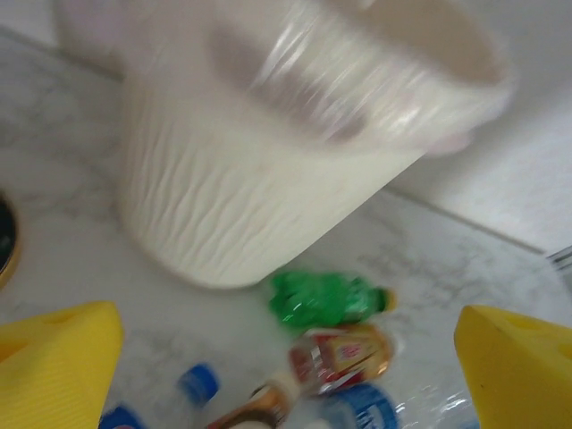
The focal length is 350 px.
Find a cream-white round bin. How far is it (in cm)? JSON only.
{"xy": [274, 112], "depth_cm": 16.6}
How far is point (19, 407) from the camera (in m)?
0.062
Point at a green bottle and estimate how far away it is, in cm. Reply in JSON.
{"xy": [310, 299], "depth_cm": 35.9}
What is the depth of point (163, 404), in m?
0.296
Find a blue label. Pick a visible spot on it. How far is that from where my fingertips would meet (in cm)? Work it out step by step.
Where the fingertips would meet: pixel (288, 322), depth ~ 9.5 cm
Blue label: pixel (372, 408), depth ~ 31.4 cm
Forward = object depth - fingertip depth = 31.4 - 9.5 = 21.9 cm
Right of the fingertips ~ 7.8 cm
Down from the fingertips ~ 14.7 cm
Straight-line distance = sqrt(forward**2 + right**2 + down**2) = sqrt(21.9**2 + 7.8**2 + 14.7**2) = 27.5 cm
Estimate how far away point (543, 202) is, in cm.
66.5
